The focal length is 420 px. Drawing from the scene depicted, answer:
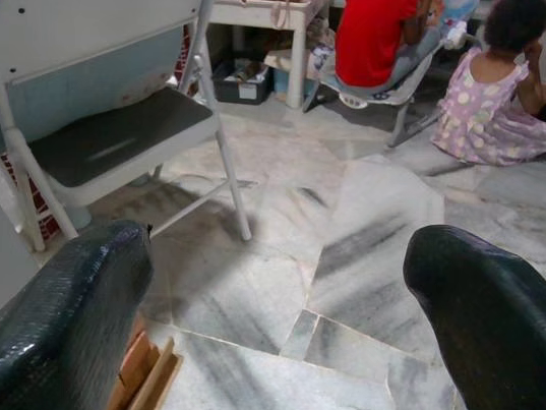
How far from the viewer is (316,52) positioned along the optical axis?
167.0cm

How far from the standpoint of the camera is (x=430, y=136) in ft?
5.11

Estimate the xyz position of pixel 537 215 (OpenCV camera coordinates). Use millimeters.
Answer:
(778, 31, 1238)

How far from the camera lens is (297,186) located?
1334 mm

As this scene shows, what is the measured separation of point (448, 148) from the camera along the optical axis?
56.85 inches

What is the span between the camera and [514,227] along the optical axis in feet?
3.93

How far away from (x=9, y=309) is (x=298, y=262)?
3.424 ft

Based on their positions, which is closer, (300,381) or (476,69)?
(300,381)

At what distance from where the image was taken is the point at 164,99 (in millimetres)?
934

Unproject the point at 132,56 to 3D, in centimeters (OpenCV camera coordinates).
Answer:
(-26.6, -28.1, 77.6)

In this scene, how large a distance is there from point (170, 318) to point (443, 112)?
1.12 meters

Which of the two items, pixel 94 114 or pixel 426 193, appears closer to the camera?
pixel 94 114

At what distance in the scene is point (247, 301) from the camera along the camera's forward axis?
1.00 metres

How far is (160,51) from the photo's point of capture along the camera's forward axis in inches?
32.28

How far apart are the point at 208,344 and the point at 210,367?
56 mm

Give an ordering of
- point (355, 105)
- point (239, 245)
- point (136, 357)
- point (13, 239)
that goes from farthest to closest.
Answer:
point (355, 105), point (239, 245), point (136, 357), point (13, 239)

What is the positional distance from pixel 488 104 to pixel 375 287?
72.0 centimetres

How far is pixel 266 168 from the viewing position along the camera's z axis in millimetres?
1406

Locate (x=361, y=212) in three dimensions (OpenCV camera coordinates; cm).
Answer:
(26.3, 2.2, 124.2)

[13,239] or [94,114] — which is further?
[94,114]

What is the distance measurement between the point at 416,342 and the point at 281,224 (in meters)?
0.48

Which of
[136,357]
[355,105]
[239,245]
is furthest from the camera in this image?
[355,105]

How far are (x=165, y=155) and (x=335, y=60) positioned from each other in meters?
0.92
